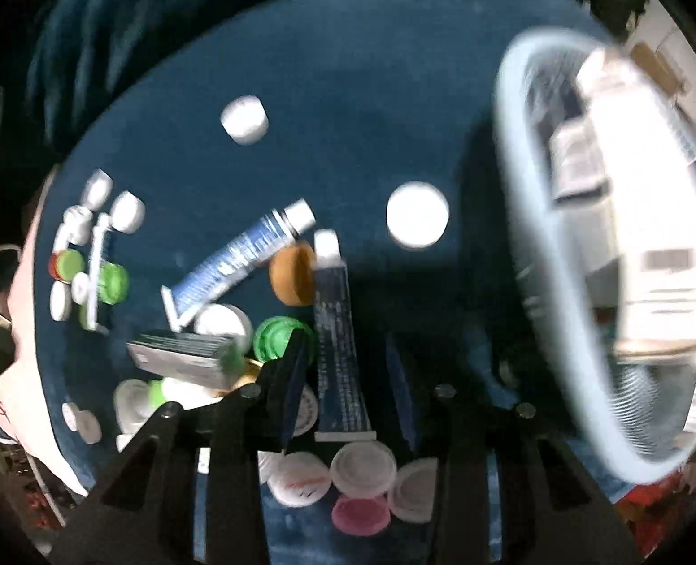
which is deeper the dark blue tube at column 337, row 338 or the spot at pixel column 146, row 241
It would be the spot at pixel column 146, row 241.
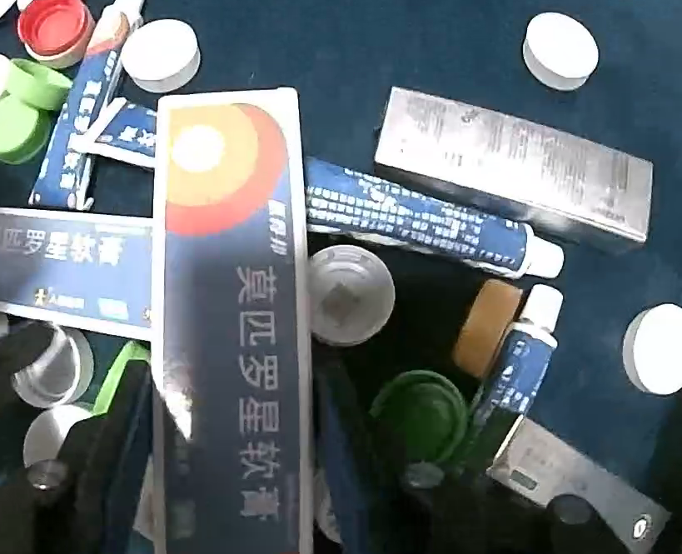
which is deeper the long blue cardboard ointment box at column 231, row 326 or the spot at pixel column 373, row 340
It would be the spot at pixel column 373, row 340.
